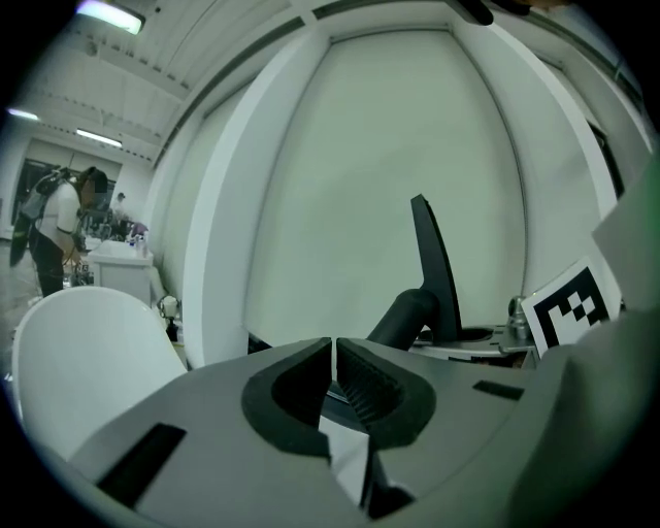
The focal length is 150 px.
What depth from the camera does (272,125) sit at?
0.48 m

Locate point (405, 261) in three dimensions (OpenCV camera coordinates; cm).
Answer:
(17.3, -0.2, 34.2)

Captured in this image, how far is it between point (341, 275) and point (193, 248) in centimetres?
51.9

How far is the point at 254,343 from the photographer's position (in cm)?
79.7

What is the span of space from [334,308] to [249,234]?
0.40m

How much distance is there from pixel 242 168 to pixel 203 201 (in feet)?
0.59

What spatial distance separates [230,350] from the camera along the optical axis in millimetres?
504

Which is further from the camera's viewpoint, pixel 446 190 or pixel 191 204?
pixel 191 204

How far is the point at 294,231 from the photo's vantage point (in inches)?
19.04

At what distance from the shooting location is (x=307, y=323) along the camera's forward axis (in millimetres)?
439

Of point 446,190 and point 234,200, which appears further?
point 234,200

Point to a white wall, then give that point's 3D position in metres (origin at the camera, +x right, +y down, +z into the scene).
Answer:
[392,186], at (0.157, -0.196, 0.363)

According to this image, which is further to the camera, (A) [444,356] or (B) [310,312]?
(B) [310,312]

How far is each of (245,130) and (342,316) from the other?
2.227ft

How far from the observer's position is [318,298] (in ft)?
1.42

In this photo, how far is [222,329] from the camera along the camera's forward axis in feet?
1.55

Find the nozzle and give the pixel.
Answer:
[433, 268]

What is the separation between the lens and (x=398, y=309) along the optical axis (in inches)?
5.56

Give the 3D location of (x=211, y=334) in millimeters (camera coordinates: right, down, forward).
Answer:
(-417, 254, 438)
